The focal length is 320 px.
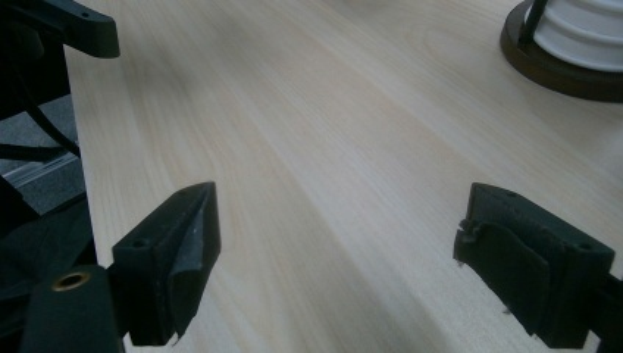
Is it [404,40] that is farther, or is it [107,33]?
[404,40]

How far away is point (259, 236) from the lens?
0.158 meters

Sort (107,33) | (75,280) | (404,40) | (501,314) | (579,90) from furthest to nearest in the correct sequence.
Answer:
(404,40), (579,90), (107,33), (501,314), (75,280)

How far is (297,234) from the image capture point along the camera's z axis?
156 millimetres

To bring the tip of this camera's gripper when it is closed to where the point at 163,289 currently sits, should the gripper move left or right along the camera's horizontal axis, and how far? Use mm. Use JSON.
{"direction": "left", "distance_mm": 39}

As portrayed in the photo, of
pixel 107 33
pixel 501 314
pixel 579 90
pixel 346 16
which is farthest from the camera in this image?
pixel 346 16

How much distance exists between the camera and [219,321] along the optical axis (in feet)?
0.449

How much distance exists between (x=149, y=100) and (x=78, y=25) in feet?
0.288

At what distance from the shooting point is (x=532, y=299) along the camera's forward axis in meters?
0.068

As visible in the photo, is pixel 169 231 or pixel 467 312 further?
pixel 467 312

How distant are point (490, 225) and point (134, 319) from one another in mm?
84

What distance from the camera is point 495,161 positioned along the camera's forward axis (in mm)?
164

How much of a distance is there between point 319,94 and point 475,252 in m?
0.152

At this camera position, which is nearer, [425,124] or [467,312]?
[467,312]

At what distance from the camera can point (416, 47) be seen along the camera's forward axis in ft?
0.752

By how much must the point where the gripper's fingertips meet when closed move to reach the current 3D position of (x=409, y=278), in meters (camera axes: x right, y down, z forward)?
(0.033, 0.037, 0.024)

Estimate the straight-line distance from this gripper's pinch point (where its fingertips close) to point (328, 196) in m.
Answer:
0.054

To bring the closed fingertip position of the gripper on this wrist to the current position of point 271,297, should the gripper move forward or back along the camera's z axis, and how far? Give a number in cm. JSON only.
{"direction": "forward", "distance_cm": 2.7}

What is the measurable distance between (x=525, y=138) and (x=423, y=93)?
62 millimetres

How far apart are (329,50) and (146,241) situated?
0.697 ft

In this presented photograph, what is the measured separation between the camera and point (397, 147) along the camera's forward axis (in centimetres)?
17.8

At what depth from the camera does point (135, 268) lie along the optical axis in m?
0.063

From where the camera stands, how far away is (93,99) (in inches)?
9.67

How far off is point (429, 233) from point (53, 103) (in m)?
1.777

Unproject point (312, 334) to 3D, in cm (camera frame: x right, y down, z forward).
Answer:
(0.1, 6.4, 12.9)

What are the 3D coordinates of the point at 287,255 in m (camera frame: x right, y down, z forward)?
(-0.011, 0.037, 0.150)

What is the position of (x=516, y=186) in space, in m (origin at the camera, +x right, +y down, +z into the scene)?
(0.100, 0.005, 0.155)
